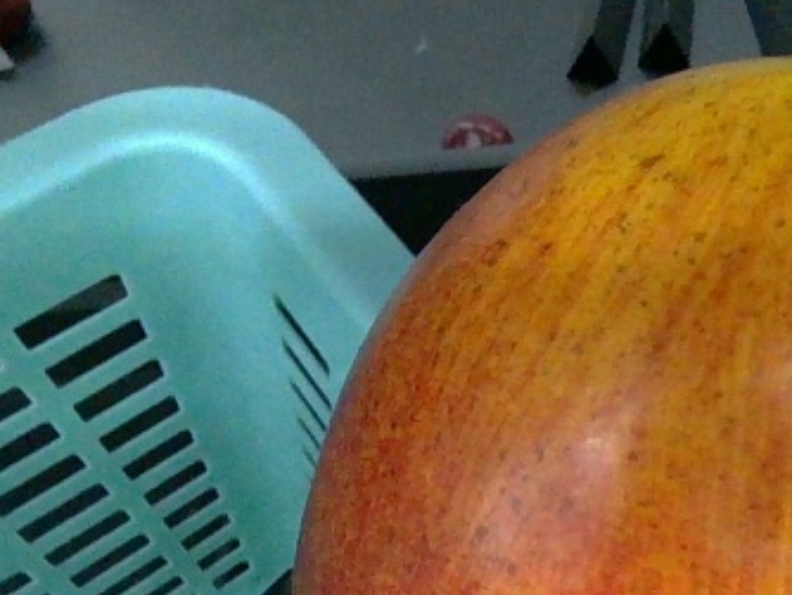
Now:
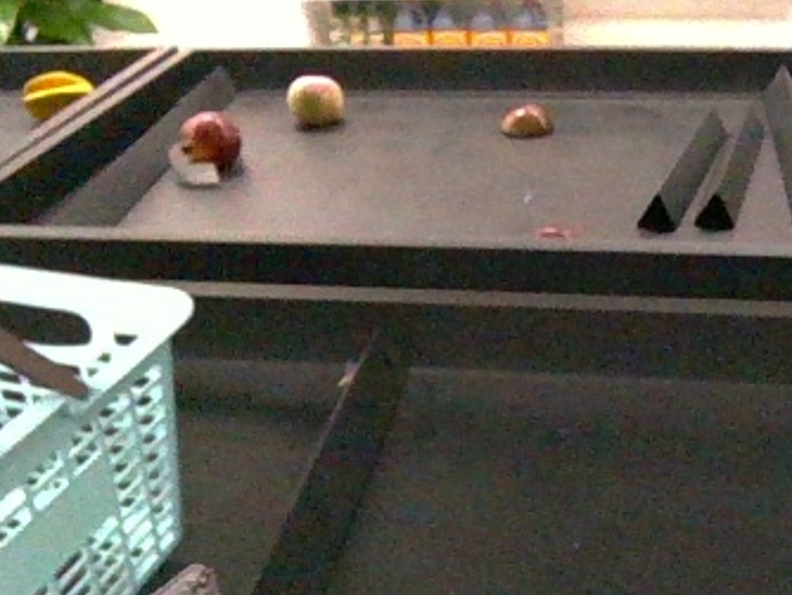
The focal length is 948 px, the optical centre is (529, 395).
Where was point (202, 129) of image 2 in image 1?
out of view
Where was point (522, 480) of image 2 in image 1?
hidden
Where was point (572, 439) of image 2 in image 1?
hidden
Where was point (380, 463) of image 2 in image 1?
hidden
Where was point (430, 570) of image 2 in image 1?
out of view
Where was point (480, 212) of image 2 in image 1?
[364, 76]
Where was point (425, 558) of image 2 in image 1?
out of view
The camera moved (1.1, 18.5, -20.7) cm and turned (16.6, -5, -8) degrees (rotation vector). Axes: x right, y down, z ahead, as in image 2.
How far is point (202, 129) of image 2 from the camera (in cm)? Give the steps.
In image 1: out of view, so can't triangulate
Depth by eye ≈ 130.5 cm
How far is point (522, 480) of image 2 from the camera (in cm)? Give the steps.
In image 1: hidden, so can't triangulate
Depth by eye ≈ 75.7 cm
